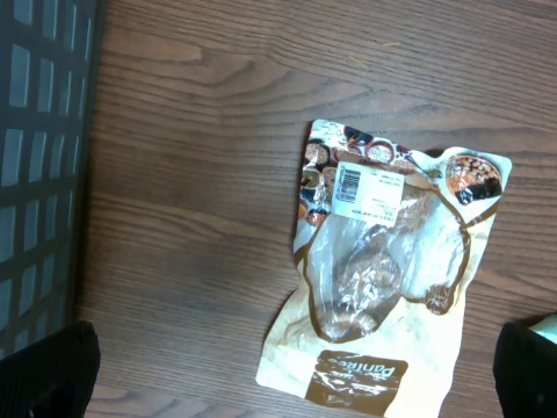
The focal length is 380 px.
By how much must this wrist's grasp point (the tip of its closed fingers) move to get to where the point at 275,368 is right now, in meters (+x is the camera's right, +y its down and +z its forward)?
(-0.005, 0.101, 0.223)

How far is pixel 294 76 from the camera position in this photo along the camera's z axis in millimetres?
289

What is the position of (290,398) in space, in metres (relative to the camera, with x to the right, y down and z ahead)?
(0.011, 0.164, 0.324)

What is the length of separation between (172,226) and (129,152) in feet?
0.22

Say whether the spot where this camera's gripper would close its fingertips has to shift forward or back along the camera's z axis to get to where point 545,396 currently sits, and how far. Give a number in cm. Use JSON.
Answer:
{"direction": "back", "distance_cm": 2.6}

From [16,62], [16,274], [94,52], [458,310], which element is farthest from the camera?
[458,310]

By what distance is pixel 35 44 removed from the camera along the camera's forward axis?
0.19 m

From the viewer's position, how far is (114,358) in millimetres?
319

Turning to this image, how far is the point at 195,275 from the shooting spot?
0.31 metres

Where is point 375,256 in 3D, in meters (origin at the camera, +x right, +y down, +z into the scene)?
(0.073, 0.035, 0.281)

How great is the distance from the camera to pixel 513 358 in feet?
0.26

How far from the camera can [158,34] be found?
28.4 centimetres

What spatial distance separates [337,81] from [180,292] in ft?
0.69

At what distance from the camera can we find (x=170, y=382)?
1.055ft

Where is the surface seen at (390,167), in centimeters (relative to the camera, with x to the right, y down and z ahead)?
(8.6, -3.1, 28.5)

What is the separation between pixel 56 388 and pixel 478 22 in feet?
1.12

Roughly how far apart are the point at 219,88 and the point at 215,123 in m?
0.03

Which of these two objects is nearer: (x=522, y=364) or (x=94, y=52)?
(x=522, y=364)

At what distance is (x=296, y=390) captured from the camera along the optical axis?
0.32m

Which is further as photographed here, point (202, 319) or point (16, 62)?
point (202, 319)

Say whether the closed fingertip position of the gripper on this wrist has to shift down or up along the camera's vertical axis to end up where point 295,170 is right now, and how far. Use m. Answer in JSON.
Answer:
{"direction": "up", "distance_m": 0.065}

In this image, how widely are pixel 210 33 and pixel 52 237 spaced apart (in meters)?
0.18

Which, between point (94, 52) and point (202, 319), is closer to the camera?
point (94, 52)

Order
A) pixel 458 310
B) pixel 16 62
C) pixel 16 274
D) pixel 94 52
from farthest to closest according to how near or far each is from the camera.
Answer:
pixel 458 310, pixel 94 52, pixel 16 274, pixel 16 62

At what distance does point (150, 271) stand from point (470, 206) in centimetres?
26.2

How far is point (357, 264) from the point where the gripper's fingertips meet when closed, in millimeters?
195

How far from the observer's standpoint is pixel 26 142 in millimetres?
195
